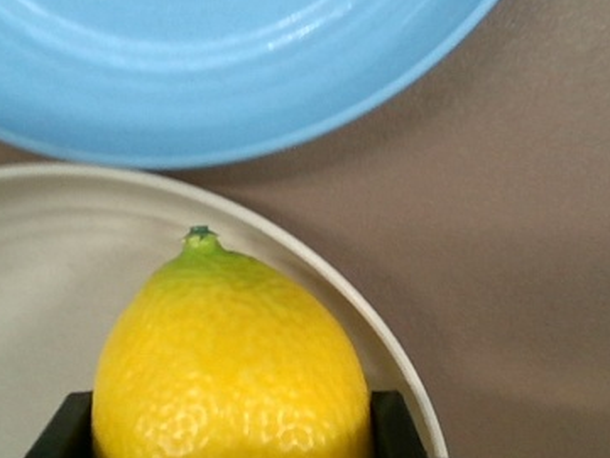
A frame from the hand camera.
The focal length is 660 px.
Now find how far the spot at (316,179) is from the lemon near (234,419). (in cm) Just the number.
7.0
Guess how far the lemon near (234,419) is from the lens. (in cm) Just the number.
11.9
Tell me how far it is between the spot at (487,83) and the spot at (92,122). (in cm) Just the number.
9.7
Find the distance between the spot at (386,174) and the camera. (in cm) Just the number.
17.0
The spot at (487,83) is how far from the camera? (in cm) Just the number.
16.5
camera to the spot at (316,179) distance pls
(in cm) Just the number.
16.9
